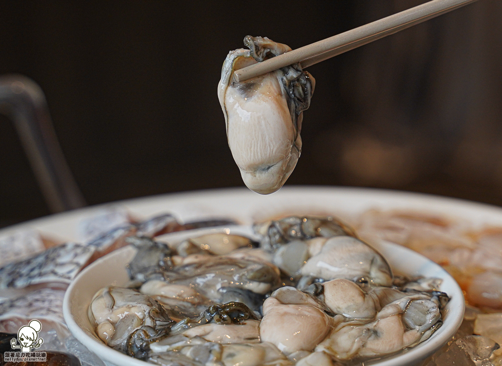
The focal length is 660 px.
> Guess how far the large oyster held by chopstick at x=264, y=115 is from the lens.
Around 25.7 cm.
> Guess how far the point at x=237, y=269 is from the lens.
Around 28.4 cm.
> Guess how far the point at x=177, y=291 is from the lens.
Around 27.8 cm.
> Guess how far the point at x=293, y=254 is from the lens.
Around 29.6 cm.
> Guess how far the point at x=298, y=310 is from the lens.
Around 24.4 cm.
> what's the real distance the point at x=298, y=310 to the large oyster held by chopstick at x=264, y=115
Around 7.5 cm.
